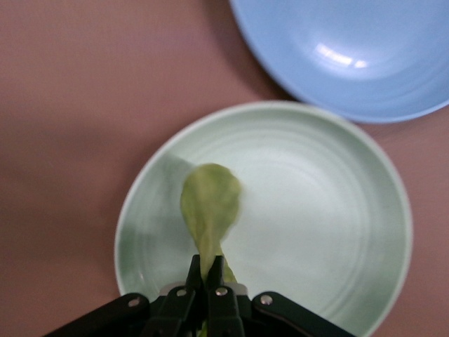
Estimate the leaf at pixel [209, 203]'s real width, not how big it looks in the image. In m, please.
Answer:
0.029 metres wide.
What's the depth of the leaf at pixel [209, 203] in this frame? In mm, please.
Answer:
Estimated at 154 millimetres.
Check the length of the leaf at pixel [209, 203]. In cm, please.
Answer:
It's 6.6 centimetres long.
